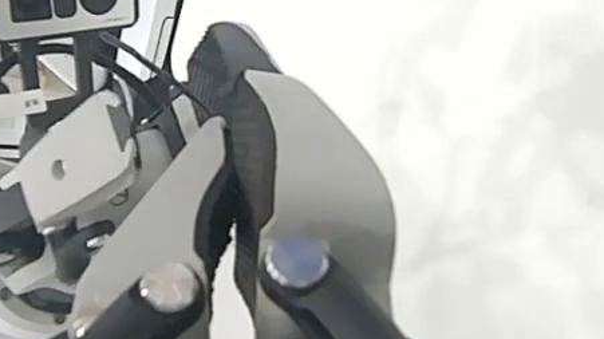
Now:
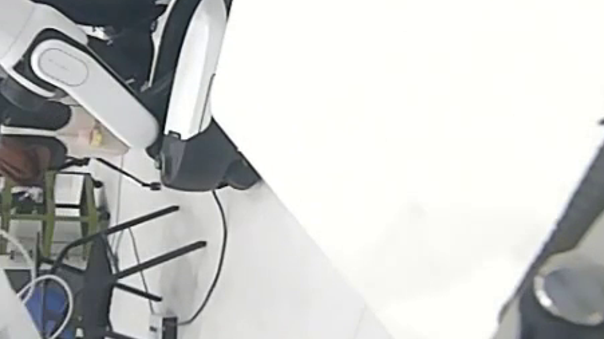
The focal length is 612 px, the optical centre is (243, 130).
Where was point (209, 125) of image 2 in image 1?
[159, 68]
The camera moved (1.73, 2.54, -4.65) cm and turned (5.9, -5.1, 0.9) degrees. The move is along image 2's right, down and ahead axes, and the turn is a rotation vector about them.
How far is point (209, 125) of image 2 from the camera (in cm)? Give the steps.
Same point in image 1: (159, 68)
Lens distortion: small
Corrected for the turn = (159, 68) rotated by (-5.9, 5.1, -0.9) degrees = (214, 132)
Disparity in y = 132 − 125 = 7 px, too small to triangulate
Depth by eye ≈ 191.6 cm
